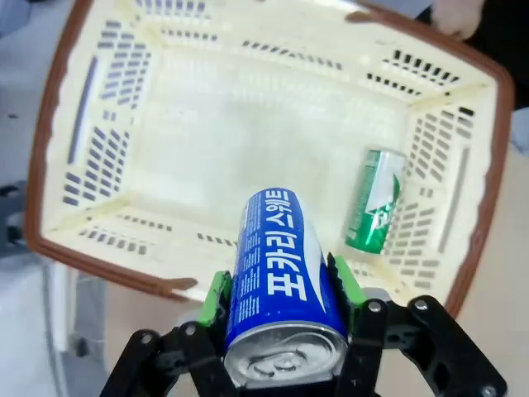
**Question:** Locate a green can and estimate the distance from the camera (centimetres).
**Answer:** (377,202), 35 centimeters

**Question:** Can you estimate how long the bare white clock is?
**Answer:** can't see any bare white clock

